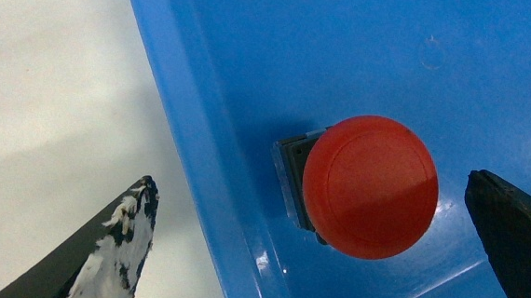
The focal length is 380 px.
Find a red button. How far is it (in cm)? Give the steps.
Location: (370, 185)
Edge pixels: (370, 115), (370, 259)
Span in pixels = 259 - 115 = 144 px
True span ≈ 3.8 cm
Depth = focal length × true span / span in pixels = 380 × 3.8 / 144 = 10.0 cm
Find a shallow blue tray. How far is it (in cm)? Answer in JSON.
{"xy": [142, 11], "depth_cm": 14.1}
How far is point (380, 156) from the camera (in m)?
0.10
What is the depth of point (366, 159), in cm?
10.0
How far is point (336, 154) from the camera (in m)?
0.10
